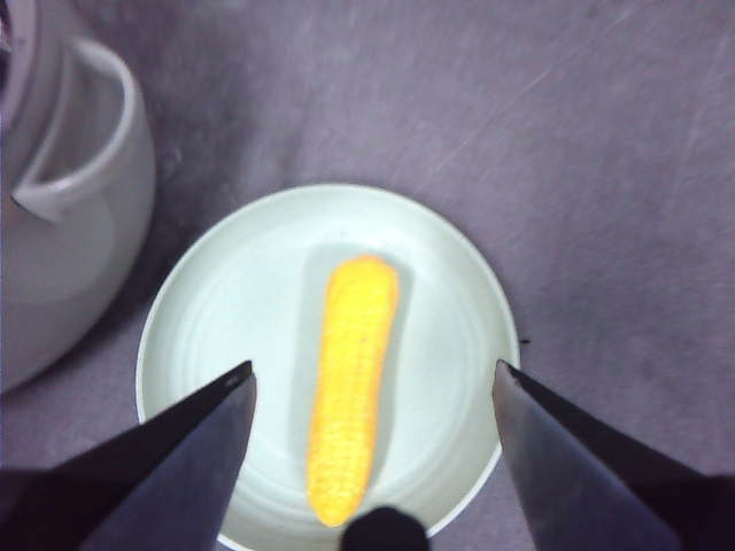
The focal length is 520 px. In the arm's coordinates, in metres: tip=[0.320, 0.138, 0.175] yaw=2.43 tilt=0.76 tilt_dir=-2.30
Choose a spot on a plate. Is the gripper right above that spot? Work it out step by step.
Plate: pixel (218, 309)
Going straight down, the gripper lands at: (367, 425)
Gap right in the image ≈ -0.087 m
Gap up in the image ≈ 0.067 m
Image right, in the arm's axes = (cos(yaw), sin(yaw)) = (cos(2.43), sin(2.43)) = (-0.757, 0.653)
Image up, in the arm's axes = (-sin(yaw), cos(yaw)) = (-0.653, -0.757)
Move = gap right × image right + gap up × image up = -0.087 × (-0.757, 0.653) + 0.067 × (-0.653, -0.757) = (0.022, -0.108) m
Goal = tip + move = (0.320, 0.138) + (0.022, -0.108) = (0.342, 0.030) m
Distance to move = √(0.022² + (-0.108)²) = 0.110 m
Lined up (within 0.02 m)? 0.110 ≥ 0.02, so no
